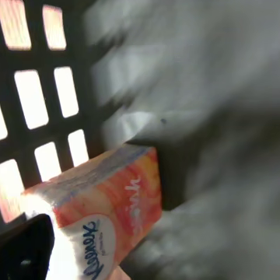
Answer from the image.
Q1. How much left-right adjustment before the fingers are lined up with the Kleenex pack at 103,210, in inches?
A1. 1.2 inches left, more or less.

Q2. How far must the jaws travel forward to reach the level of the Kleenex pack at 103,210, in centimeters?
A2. It's 2.1 centimeters.

